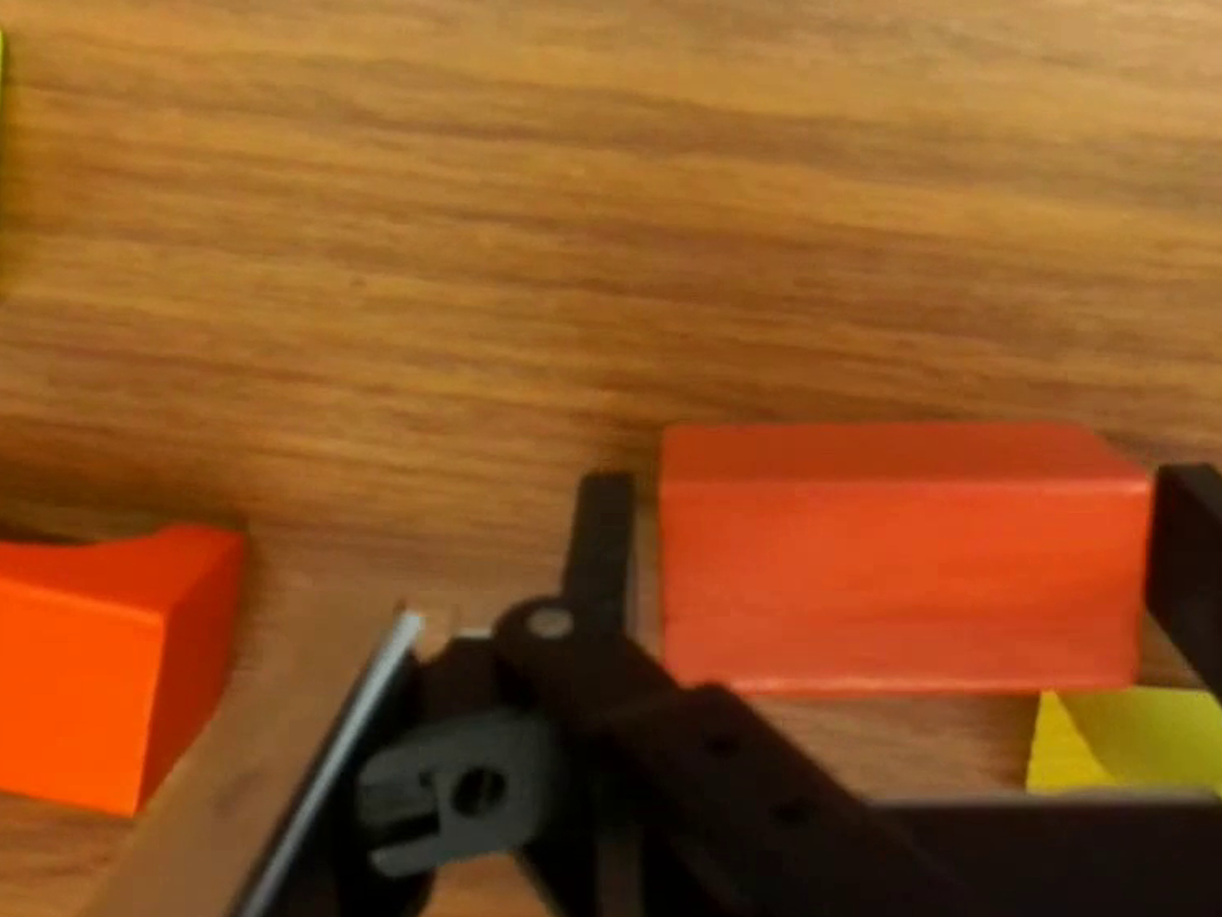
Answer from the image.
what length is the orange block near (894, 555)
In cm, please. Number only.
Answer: 5.8
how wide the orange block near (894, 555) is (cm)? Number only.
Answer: 3.5
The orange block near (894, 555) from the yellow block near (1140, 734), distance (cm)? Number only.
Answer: 4.9
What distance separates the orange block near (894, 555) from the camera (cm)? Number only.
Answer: 14.2
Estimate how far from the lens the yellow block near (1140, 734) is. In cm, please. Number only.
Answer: 16.2
